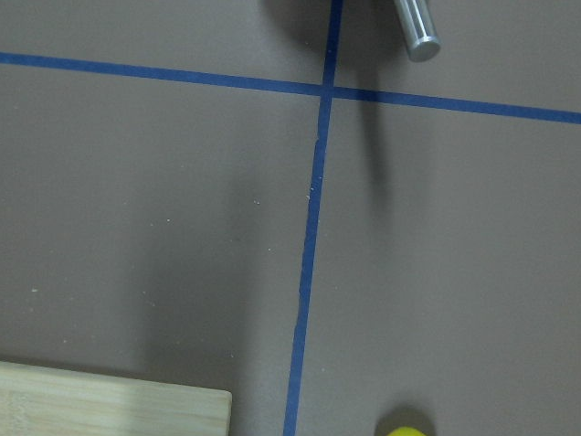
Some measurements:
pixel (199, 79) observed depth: 37.7 cm
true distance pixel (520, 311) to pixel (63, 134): 42.7 cm
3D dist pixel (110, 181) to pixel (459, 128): 31.2 cm
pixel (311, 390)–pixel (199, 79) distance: 28.8 cm
